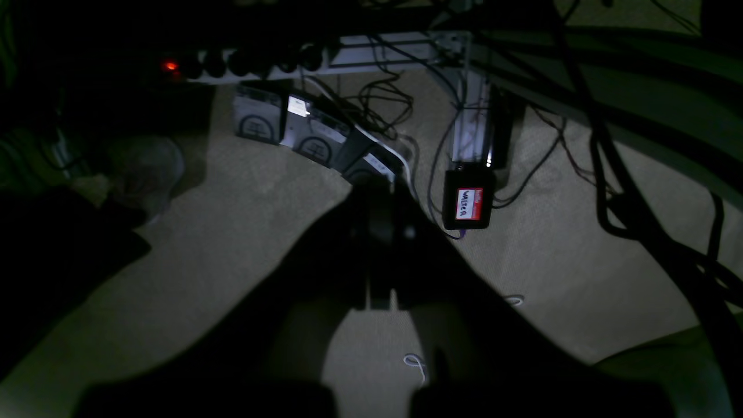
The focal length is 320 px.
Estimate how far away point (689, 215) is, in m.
0.787
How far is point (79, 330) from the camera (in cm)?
101.2
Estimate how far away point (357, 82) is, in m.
0.631
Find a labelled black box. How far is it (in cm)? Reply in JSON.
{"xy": [470, 201], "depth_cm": 62.4}
